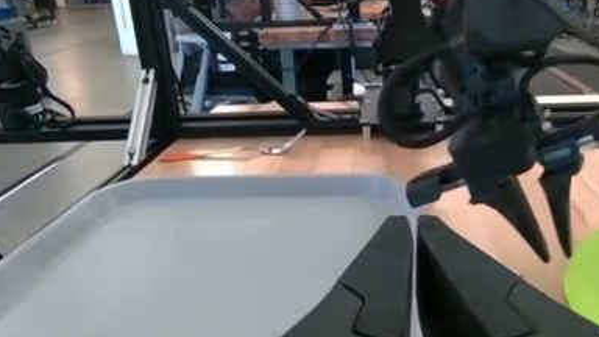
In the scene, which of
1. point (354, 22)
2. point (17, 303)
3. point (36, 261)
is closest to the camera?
point (17, 303)

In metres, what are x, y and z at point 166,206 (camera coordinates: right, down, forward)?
(-0.145, 0.042, 0.588)

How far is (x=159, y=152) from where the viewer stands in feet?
2.561

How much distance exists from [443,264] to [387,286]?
13 mm

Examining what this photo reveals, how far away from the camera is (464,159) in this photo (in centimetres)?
34.6

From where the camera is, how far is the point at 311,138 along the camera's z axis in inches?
30.41

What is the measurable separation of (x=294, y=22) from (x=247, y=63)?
1.303 meters

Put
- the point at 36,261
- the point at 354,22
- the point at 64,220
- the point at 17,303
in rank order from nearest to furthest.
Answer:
the point at 17,303 < the point at 36,261 < the point at 64,220 < the point at 354,22

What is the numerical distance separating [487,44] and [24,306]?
40.5 centimetres

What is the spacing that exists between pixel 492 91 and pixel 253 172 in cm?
37.4

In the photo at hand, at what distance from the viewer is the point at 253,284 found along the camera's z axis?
423mm

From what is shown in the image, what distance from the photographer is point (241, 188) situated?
586 millimetres

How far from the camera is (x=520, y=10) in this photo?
0.940 feet

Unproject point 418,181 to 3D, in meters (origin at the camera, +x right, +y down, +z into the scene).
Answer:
(0.098, 0.011, 0.405)

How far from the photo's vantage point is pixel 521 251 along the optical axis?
1.387 ft

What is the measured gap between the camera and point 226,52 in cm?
76.6

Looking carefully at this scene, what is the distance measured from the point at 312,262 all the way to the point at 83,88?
3.151m

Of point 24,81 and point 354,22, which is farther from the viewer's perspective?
point 354,22

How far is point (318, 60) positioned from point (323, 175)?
1343 mm

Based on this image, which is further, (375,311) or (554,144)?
(554,144)

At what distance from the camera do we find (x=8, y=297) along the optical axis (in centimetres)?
44.2

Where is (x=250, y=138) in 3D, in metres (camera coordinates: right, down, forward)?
(-0.072, -0.047, 0.797)

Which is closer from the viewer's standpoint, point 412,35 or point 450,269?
point 450,269
